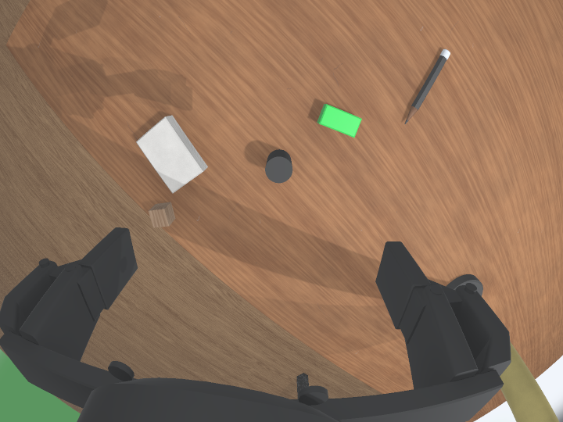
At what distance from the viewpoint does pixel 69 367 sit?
0.044 m

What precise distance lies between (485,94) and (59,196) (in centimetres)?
172.7

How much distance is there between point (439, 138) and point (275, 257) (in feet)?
0.891

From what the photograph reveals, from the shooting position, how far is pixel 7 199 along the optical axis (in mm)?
1161

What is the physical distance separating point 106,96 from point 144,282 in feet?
4.319

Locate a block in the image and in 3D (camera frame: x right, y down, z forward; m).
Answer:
(338, 120), at (0.062, -0.097, 0.283)

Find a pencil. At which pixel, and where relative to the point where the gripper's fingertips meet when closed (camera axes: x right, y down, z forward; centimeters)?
(428,84), offset (18.7, -17.1, 15.9)

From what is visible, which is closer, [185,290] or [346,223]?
[346,223]

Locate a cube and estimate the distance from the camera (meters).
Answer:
[162,215], 0.323 meters

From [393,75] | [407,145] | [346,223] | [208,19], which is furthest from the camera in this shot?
[346,223]

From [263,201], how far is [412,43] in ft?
0.891

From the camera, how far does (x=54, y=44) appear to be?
24.6 cm

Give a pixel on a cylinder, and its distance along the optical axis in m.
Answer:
[278,166], 0.282 m

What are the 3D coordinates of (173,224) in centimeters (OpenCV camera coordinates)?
(-14.6, 1.9, 35.4)

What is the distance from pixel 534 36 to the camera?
232mm

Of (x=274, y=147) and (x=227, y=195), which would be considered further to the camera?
(x=227, y=195)

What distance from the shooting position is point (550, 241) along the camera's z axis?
0.372 meters

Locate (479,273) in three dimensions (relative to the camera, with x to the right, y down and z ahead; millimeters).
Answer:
(352, 112, 394)

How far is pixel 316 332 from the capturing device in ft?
1.423

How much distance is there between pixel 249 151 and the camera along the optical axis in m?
0.317

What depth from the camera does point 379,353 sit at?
464mm
